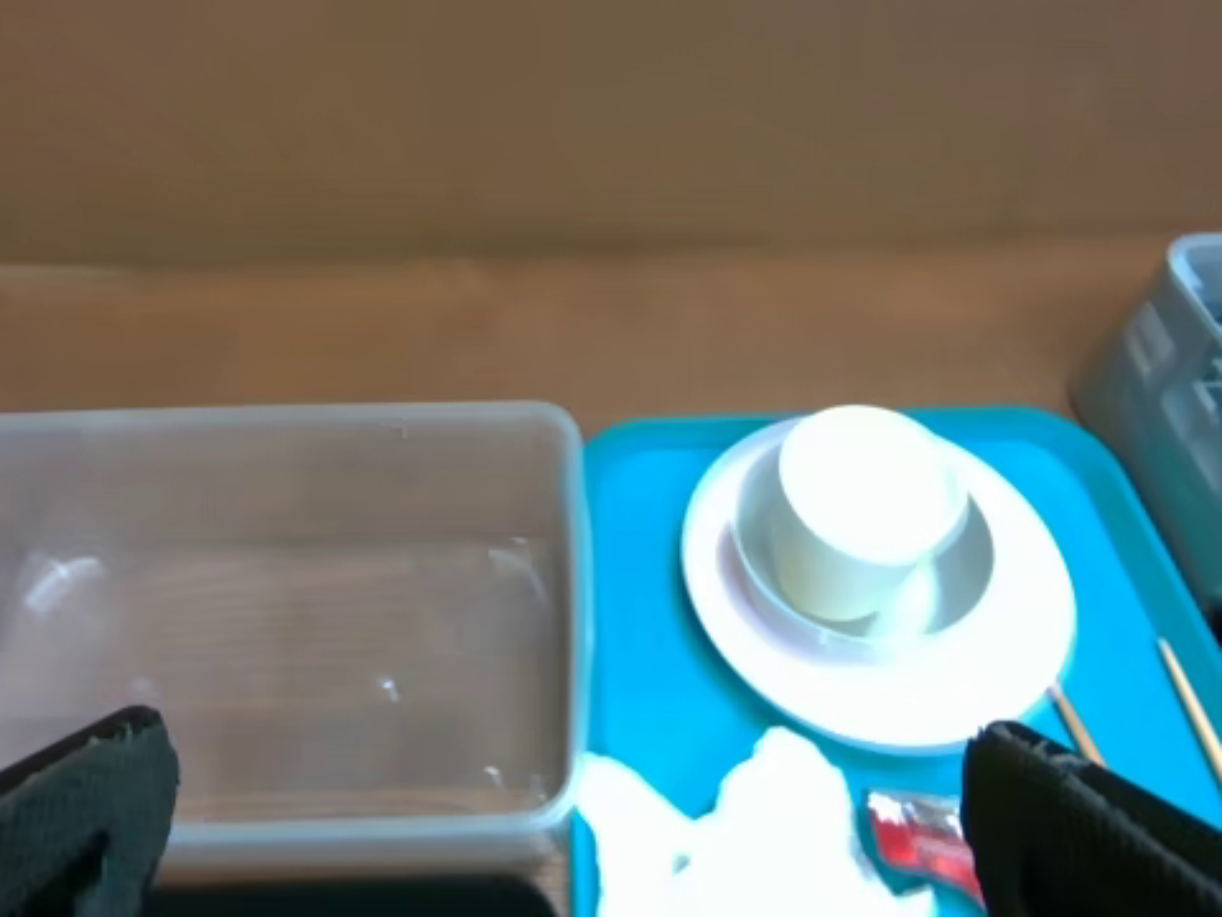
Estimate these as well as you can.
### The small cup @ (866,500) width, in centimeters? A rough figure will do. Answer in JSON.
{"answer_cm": 10}

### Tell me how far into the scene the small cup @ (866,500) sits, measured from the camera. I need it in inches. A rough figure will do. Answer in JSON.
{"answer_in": 14}

